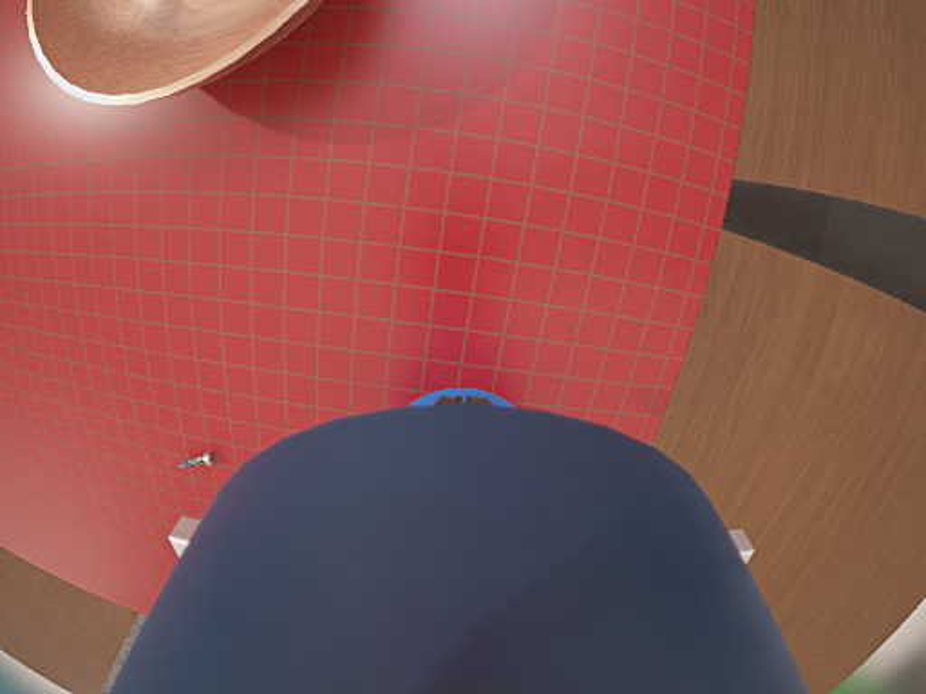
<question>is the gripper right of the bolt
A: No
B: Yes</question>
<answer>B</answer>
<question>Exercise: find the lateral displacement from the fingertips to the point at <445, 114>. Report lengths in inches.</question>
<answer>left by 0.3 inches</answer>
<question>Could you tell me the side and height adjustment to line the gripper up with the point at <583, 259>?
A: right by 1.9 inches / down by 0.9 inches
B: left by 1.9 inches / up by 0.9 inches
C: right by 1.9 inches / up by 0.9 inches
D: left by 1.9 inches / down by 0.9 inches</question>
<answer>C</answer>
